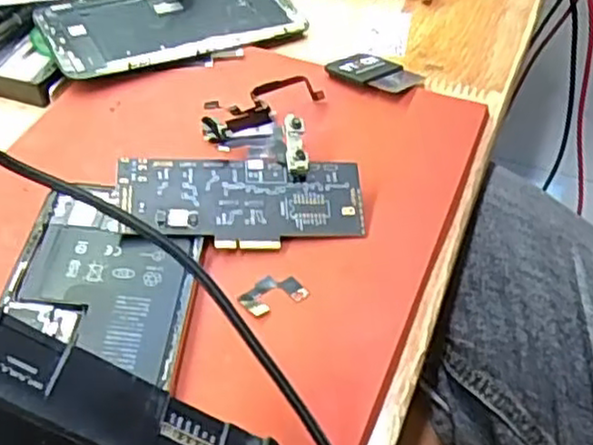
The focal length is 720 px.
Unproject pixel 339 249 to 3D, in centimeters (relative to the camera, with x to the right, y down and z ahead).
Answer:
(1.7, 1.1, 28.5)

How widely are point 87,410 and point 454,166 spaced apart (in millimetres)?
210

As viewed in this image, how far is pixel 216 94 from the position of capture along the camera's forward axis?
1.183ft

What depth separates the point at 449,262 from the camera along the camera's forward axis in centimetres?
29.4

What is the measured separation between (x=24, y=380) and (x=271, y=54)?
254mm

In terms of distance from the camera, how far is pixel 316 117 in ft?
1.132

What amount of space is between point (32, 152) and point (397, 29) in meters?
0.212

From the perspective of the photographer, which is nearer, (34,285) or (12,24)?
(34,285)

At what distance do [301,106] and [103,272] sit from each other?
133 millimetres

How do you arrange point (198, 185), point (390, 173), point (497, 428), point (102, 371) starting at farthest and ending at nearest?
point (497, 428), point (390, 173), point (198, 185), point (102, 371)

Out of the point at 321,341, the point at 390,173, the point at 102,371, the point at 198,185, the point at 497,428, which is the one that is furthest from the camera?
the point at 497,428

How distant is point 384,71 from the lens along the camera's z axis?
1.207ft

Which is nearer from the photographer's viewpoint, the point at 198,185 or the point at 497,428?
the point at 198,185

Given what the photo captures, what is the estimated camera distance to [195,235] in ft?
0.914

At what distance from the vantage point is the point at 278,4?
1.354ft

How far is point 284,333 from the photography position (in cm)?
25.7

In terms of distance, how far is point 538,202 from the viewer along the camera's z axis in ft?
1.264

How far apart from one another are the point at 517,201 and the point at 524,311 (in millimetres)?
59

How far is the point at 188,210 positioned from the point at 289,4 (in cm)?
18.2

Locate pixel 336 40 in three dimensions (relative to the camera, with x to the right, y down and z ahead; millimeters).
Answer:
(22, -101, 400)

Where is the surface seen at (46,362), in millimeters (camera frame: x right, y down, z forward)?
(-62, 35, 173)

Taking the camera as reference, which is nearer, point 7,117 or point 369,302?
point 369,302

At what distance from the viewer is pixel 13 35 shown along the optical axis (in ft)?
1.272
